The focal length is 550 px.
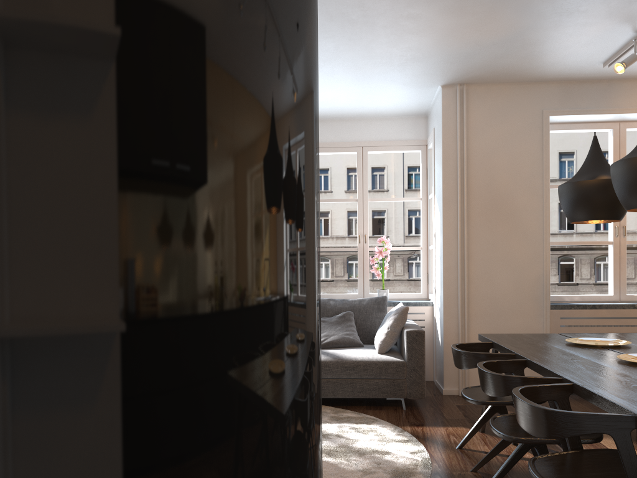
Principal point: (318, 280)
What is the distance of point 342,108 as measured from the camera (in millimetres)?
5607

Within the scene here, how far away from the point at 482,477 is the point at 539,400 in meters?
1.01

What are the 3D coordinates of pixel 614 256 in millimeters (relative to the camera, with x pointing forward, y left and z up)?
(5099, -2742, 219)

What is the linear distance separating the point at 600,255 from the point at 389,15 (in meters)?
49.9

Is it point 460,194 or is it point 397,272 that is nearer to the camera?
point 460,194

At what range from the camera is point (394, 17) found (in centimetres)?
360

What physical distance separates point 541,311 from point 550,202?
48497 millimetres

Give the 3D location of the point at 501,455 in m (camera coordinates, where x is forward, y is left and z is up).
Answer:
(3.35, -1.11, -1.07)

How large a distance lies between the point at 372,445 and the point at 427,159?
135 inches

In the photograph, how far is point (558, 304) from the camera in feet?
16.1

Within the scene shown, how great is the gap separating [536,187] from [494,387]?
3.00 metres

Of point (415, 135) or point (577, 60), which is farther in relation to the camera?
point (415, 135)

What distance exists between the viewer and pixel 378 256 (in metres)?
5.73

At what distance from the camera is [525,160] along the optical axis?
4.91 m

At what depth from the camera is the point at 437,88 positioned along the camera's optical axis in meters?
5.02

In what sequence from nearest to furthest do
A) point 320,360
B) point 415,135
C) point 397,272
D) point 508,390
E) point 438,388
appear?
point 320,360 < point 508,390 < point 438,388 < point 415,135 < point 397,272

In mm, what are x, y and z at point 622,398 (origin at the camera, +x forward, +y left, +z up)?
(1926, -1064, -412)

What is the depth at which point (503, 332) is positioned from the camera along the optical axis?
4948 millimetres

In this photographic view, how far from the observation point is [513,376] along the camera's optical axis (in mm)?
2388

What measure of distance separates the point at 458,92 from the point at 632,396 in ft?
11.9

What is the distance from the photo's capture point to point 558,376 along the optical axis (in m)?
2.38

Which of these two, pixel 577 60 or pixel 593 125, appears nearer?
pixel 577 60

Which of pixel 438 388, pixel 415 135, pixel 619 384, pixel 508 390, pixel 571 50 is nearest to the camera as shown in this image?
pixel 619 384
